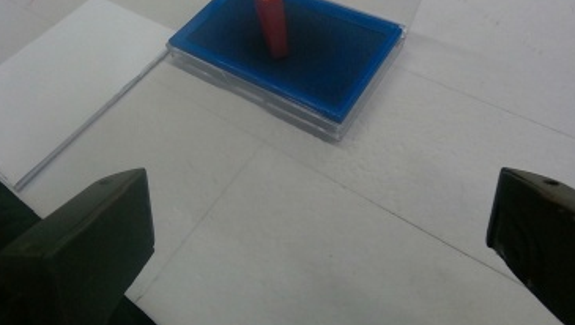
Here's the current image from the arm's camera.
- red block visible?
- Yep
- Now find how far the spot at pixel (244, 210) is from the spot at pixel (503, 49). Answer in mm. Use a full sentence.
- Taking depth into account, the spot at pixel (503, 49) and the spot at pixel (244, 210) are 194 mm apart.
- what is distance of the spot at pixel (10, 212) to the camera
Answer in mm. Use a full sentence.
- The camera is separated from the spot at pixel (10, 212) by 197 mm.
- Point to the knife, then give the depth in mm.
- This image doesn't seem to have a knife in it.
